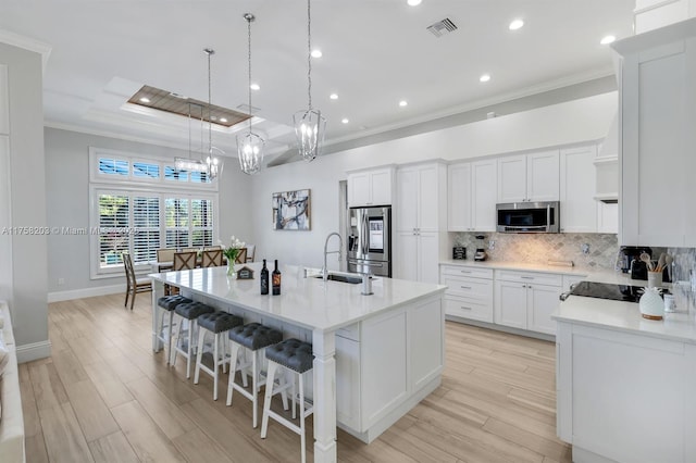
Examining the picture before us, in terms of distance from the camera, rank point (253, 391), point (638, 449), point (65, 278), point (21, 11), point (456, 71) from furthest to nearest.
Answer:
point (65, 278) > point (456, 71) > point (21, 11) > point (253, 391) > point (638, 449)

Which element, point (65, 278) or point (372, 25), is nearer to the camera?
point (372, 25)

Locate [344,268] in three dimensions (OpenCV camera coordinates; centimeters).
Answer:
(-7, 71, 611)

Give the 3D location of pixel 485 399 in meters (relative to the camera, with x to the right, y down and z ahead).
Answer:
(1.12, 1.36, 2.63)

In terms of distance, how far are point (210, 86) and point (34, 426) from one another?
12.9 feet

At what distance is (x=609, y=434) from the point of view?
5.82 feet

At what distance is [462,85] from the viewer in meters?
4.34

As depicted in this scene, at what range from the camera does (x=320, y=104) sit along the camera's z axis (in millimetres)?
5051

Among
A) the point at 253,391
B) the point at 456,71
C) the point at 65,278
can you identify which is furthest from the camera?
the point at 65,278

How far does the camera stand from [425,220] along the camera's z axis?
480 cm

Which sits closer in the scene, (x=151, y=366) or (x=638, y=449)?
(x=638, y=449)

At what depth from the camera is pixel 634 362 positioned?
1.71 metres

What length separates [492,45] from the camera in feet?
11.1

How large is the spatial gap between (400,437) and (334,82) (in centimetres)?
398

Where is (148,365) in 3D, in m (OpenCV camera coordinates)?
(-2.01, 1.35, 3.27)

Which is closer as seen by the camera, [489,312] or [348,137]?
[489,312]

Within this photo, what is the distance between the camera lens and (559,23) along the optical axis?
9.88 ft

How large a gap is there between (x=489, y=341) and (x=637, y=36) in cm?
321

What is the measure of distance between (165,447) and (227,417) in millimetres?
421

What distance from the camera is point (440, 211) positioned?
473 centimetres

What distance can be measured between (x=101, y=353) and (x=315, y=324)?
3.17 meters

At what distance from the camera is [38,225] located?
341 cm

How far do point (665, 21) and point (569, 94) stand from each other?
2620 millimetres
